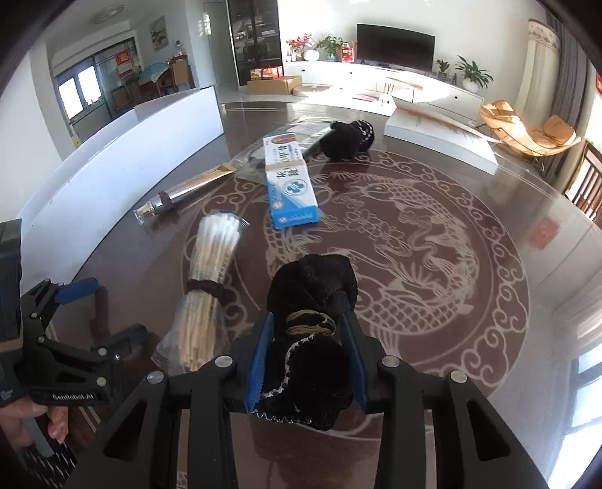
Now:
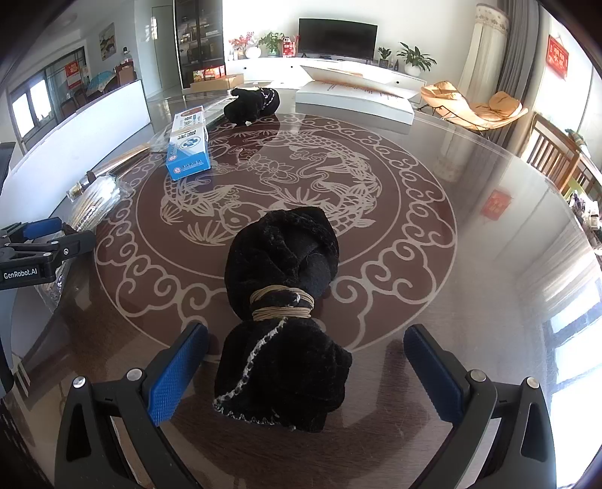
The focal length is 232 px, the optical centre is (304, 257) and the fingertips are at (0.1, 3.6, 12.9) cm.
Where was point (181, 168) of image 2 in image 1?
[287, 218]
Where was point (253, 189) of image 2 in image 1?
[369, 259]
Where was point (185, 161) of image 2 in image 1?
[294, 212]
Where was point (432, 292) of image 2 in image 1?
[504, 375]
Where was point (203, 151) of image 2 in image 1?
[314, 204]
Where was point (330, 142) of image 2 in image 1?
[431, 201]
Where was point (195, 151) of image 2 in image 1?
[306, 203]
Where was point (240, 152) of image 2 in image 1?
[346, 203]
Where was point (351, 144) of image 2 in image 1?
[449, 205]
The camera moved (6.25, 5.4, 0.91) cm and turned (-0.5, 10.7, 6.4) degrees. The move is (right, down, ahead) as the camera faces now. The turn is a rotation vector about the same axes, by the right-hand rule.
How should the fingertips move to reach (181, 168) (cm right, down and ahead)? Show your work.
In image 1: (287, 218)
Lens distortion: too large to triangulate
Depth ≈ 19.0 cm
Right of the camera ≈ -11.9 cm
Down from the camera ≈ -8.7 cm
From the fingertips = (right, down, depth) − fingertips = (-11.9, -8.7, 19.0) − (0.1, 3.6, 12.9) = (-12.0, -12.3, 6.1) cm
Would the fingertips close on that exact spot? no
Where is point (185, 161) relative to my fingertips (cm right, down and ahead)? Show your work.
In image 1: (294, 212)
Lens distortion: too large to triangulate
Depth ≈ 18.5 cm
Right of the camera ≈ -11.3 cm
Down from the camera ≈ -9.2 cm
From the fingertips = (right, down, depth) − fingertips = (-11.3, -9.2, 18.5) − (0.1, 3.6, 12.9) = (-11.4, -12.8, 5.6) cm
Would the fingertips close on that exact spot? no
